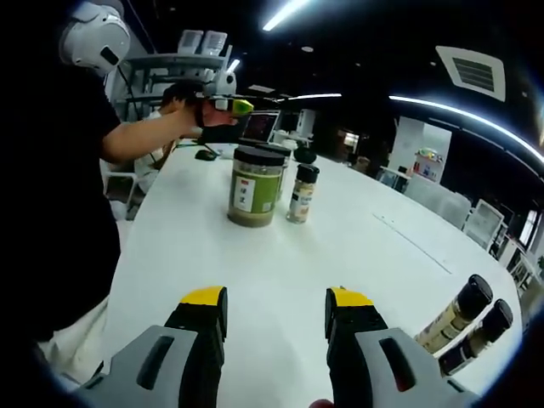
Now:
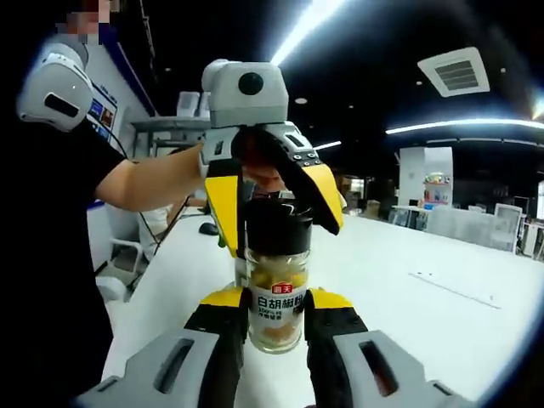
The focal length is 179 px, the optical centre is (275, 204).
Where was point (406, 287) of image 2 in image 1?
[367, 223]
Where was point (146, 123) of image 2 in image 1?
[144, 60]
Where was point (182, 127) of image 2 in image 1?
[181, 63]
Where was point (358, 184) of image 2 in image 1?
[352, 138]
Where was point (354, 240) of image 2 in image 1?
[333, 181]
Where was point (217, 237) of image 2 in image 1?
[213, 161]
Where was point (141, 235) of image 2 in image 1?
[136, 166]
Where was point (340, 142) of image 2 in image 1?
[341, 95]
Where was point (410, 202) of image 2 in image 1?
[400, 168]
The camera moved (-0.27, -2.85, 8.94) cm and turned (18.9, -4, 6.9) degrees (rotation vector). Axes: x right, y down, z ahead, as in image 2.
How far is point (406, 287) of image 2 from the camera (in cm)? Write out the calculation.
Match in image 1: (367, 223)
Lens distortion: too large to triangulate
Depth ≈ 27.0 cm
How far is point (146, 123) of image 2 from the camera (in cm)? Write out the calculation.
Match in image 1: (144, 60)
Lens distortion: too large to triangulate
Depth ≈ 182.3 cm
